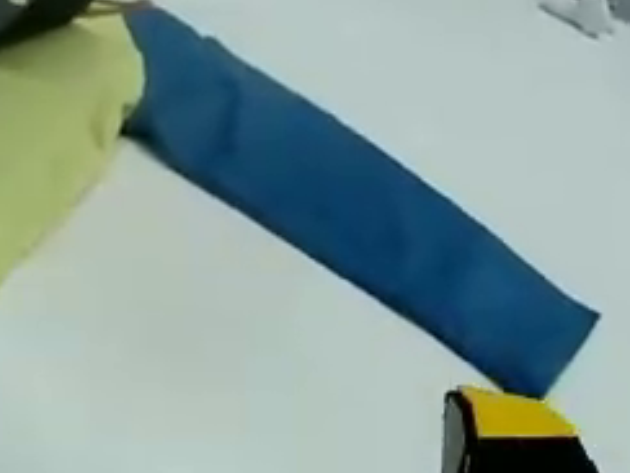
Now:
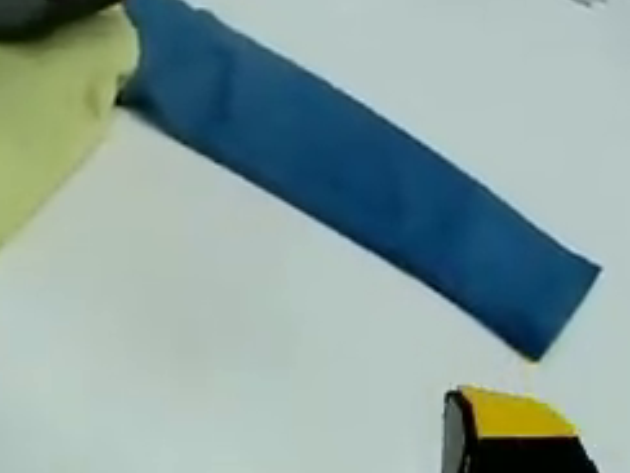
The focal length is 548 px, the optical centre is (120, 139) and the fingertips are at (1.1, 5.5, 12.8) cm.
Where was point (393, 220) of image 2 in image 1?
[396, 264]
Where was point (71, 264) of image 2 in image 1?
[71, 301]
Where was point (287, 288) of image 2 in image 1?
[288, 331]
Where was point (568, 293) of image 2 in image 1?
[566, 340]
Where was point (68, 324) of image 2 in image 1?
[67, 361]
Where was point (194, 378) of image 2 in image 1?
[193, 418]
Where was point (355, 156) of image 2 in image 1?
[358, 194]
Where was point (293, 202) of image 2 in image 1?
[296, 244]
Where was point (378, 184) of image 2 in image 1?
[381, 225]
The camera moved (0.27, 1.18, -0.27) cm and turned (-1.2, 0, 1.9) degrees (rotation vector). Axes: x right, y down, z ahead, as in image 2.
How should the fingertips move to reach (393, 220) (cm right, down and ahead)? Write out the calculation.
In image 1: (396, 264)
Lens distortion: too large to triangulate
Depth ≈ 25.3 cm
Right of the camera ≈ 13.9 cm
Down from the camera ≈ 4.1 cm
From the fingertips = (right, down, depth) - fingertips = (13.9, 4.1, 25.3) - (1.1, 5.5, 12.8) = (12.8, -1.4, 12.5) cm
Between the fingers? no
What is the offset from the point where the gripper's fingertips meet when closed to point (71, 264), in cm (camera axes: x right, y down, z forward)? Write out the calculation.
In image 1: (71, 301)
Lens distortion: too large to triangulate
Depth ≈ 23.8 cm
Right of the camera ≈ -2.2 cm
Down from the camera ≈ 5.6 cm
From the fingertips = (right, down, depth) - fingertips = (-2.2, 5.6, 23.8) - (1.1, 5.5, 12.8) = (-3.3, 0.1, 11.0) cm
Between the fingers? no
